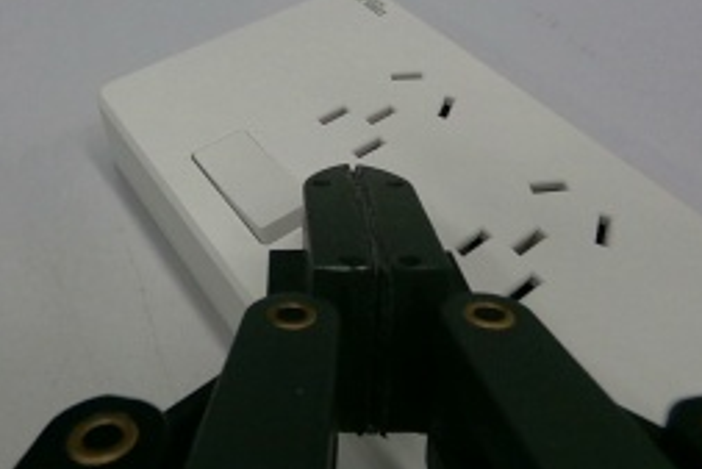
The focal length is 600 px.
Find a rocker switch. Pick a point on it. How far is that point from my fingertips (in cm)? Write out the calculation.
Where the fingertips would meet: pixel (346, 226), depth ~ 11.2 cm
Rocker switch: pixel (251, 181), depth ~ 12.4 cm
Ahead = object depth - fingertip depth = 12.4 - 11.2 = 1.2 cm
Right of the fingertips ~ -1.9 cm
Down from the fingertips ~ -0.8 cm
Total distance = sqrt(ahead**2 + right**2 + down**2) = sqrt(1.2**2 + (-1.9)**2 + (-0.8)**2) = 2.4 cm
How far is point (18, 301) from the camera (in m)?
0.134
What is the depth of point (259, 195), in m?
0.122
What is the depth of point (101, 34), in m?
0.198
